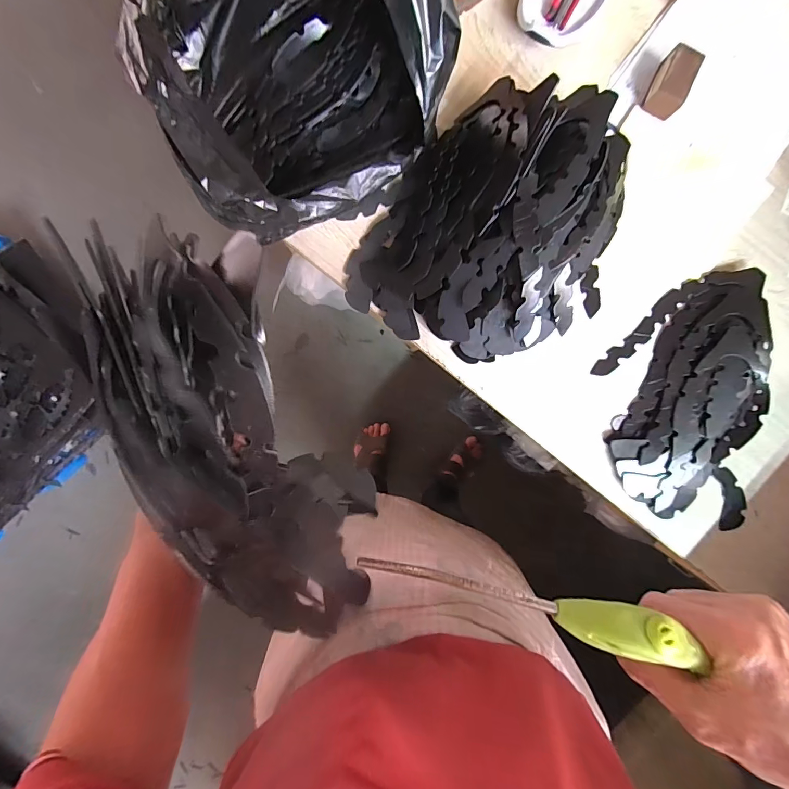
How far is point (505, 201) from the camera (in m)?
0.41
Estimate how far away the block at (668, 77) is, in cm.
49.0
